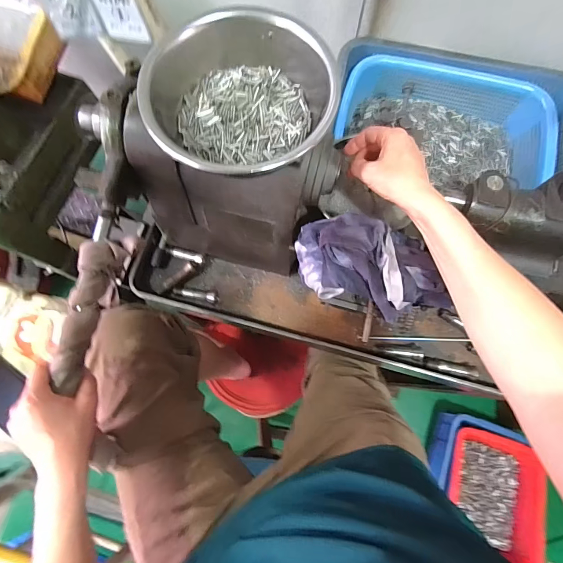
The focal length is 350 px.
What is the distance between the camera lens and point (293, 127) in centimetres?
35.9

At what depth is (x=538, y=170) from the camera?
0.556 metres

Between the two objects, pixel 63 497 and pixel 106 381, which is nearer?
pixel 63 497

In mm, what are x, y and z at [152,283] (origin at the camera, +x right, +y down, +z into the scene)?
(-232, 3, 627)

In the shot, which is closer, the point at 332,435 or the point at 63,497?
the point at 63,497

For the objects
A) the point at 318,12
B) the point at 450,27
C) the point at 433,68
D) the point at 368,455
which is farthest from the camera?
the point at 318,12

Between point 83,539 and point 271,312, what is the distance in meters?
0.376

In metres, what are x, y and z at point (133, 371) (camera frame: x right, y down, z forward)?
(-0.192, 0.116, 0.458)

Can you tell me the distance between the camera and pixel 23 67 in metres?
0.608

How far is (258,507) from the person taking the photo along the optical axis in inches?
14.78

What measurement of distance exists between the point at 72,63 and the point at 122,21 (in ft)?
1.063

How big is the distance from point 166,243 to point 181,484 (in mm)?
385

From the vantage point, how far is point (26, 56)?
0.608 metres

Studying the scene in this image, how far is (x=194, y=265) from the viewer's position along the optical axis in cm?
62.2

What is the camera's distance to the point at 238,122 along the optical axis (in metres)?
0.359

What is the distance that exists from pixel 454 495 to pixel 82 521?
102.6cm

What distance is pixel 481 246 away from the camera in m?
0.315

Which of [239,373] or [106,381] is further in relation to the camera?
[239,373]

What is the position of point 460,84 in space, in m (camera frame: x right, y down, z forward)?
(0.304, -0.336, 0.584)

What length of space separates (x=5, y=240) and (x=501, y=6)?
0.982 meters

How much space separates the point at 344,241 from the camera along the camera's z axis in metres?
0.374

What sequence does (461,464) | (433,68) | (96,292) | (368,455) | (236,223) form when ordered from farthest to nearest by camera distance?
(461,464), (433,68), (236,223), (368,455), (96,292)

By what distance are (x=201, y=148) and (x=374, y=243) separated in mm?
208
